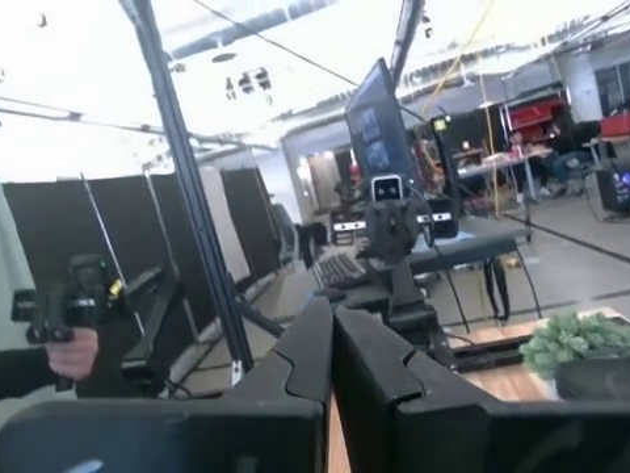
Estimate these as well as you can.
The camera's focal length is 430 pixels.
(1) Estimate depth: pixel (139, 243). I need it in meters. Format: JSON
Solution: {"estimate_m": 3.53}
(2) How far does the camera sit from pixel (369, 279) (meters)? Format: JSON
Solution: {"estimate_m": 1.37}
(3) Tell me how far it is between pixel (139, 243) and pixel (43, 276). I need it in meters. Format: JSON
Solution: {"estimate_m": 1.06}
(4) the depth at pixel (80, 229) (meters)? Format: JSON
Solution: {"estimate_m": 2.91}
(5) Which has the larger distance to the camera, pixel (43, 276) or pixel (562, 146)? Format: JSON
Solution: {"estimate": "pixel (562, 146)"}
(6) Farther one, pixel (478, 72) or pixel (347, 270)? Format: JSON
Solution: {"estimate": "pixel (478, 72)"}
